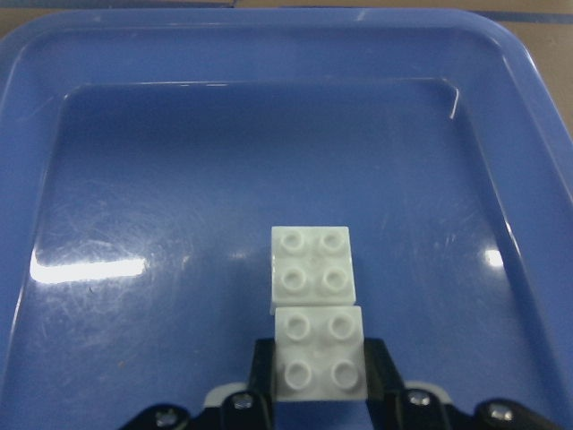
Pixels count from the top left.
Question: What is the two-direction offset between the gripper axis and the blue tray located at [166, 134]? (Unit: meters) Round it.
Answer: Left by 0.08 m; up by 0.09 m

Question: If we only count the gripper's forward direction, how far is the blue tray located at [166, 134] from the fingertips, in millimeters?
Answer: 62 mm

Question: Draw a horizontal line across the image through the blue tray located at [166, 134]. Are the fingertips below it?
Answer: Yes

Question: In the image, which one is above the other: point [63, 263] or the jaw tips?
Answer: Point [63, 263]

